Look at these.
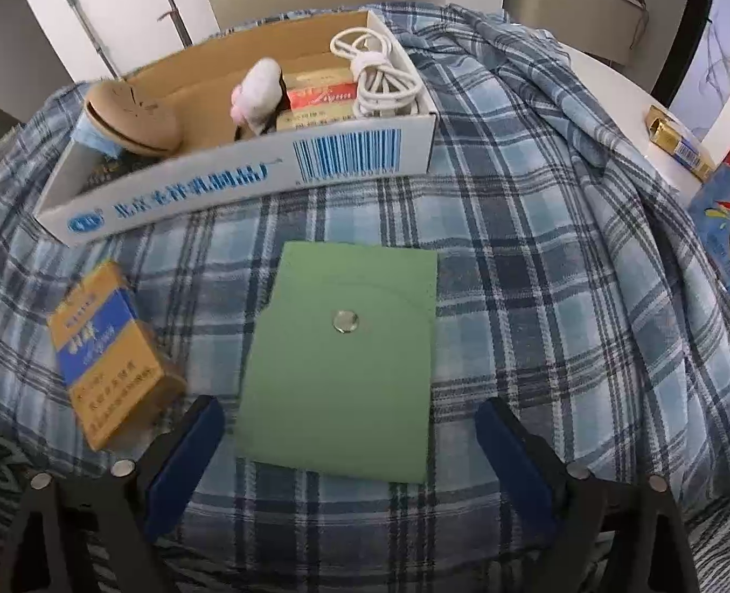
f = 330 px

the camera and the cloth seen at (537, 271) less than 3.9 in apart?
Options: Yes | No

No

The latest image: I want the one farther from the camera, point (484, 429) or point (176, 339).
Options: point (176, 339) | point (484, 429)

point (176, 339)

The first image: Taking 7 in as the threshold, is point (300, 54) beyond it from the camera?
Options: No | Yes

Yes

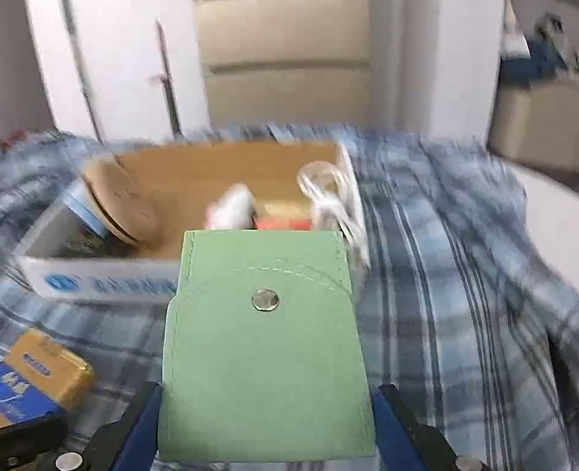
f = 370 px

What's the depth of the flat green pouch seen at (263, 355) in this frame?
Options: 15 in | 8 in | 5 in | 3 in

5 in

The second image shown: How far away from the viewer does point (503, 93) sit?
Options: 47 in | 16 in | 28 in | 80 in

47 in

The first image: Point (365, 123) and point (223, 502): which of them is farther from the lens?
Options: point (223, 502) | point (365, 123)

point (365, 123)

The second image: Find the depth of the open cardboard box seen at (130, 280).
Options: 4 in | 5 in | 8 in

8 in

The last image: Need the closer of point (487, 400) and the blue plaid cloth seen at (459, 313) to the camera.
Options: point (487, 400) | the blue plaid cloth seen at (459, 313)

point (487, 400)

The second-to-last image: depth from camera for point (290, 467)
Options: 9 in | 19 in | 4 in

4 in

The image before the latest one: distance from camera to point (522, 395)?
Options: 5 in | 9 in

5 in

